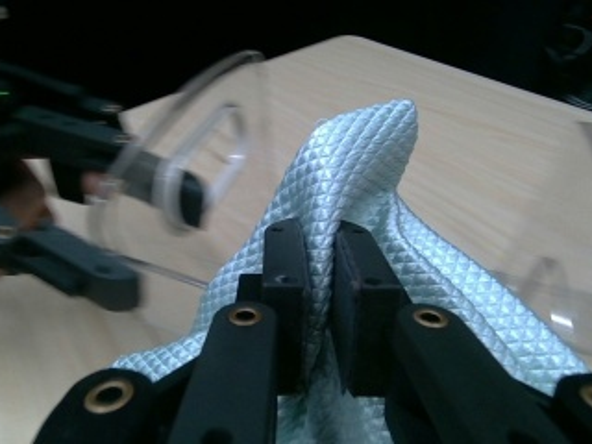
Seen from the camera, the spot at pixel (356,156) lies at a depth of 4 inches.
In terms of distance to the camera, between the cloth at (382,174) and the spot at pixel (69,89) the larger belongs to the spot at pixel (69,89).
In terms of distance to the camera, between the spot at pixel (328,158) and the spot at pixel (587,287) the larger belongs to the spot at pixel (587,287).
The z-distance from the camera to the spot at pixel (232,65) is 8 inches.
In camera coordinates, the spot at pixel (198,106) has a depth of 7 inches.
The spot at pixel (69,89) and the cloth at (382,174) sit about 6 inches from each other.
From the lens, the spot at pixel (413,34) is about 60 inches away.
